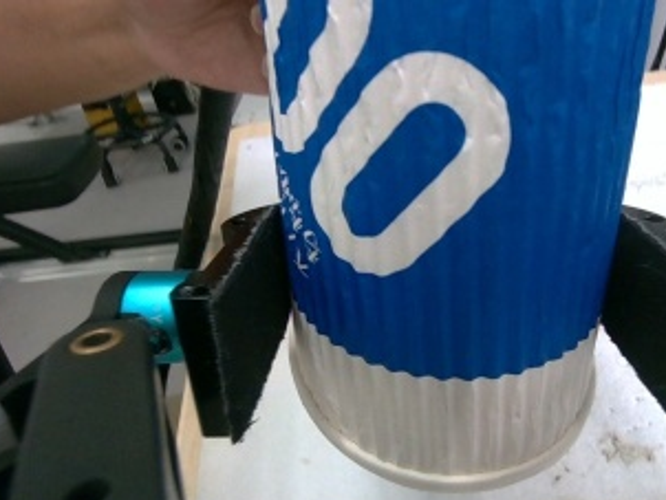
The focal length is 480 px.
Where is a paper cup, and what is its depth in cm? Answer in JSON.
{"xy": [453, 104], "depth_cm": 6.6}
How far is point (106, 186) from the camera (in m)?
1.824
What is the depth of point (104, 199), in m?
1.740
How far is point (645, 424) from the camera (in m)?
0.209
